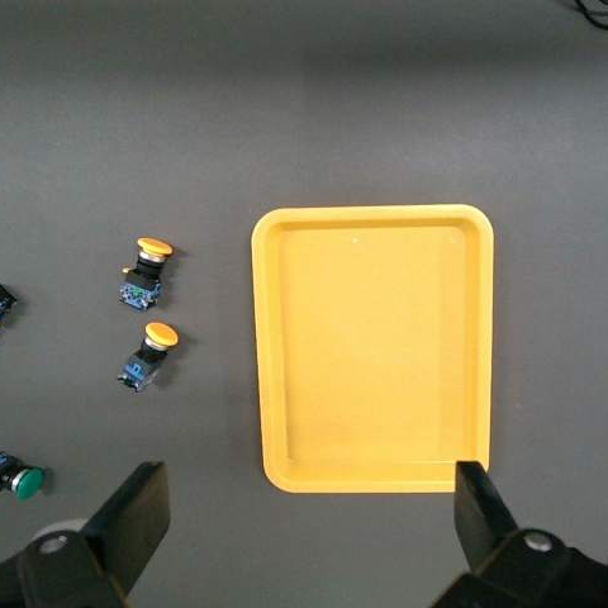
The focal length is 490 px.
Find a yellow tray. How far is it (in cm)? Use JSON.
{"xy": [367, 348], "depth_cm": 58.3}
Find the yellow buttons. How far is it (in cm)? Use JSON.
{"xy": [148, 272], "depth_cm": 56.3}
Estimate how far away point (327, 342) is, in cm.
58.5
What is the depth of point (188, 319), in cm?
59.5
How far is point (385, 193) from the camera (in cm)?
55.9
